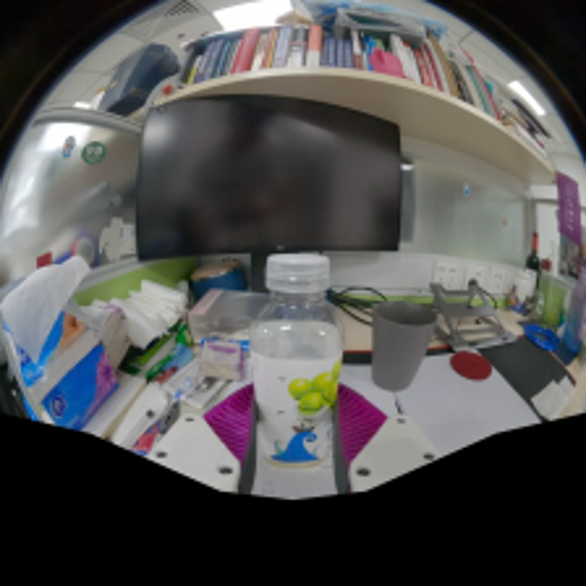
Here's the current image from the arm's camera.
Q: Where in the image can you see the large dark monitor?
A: x=273, y=171
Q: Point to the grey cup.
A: x=401, y=344
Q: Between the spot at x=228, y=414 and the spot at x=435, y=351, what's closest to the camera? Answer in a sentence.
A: Between the spot at x=228, y=414 and the spot at x=435, y=351, the one closer to the camera is the spot at x=228, y=414.
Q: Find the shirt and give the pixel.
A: I'd need a view that shows the shirt, and this one doesn't.
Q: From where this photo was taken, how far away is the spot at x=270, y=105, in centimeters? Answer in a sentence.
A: Judging by eye, the spot at x=270, y=105 is 32.3 cm from the camera.
